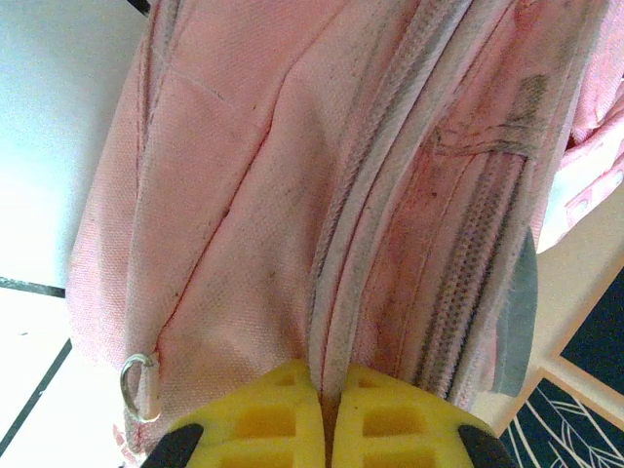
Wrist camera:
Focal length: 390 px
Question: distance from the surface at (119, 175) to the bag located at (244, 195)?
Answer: Approx. 42 millimeters.

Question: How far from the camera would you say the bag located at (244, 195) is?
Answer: Approx. 104 millimeters.

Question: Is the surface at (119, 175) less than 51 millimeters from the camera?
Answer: No.

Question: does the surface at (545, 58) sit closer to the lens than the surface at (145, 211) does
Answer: Yes.

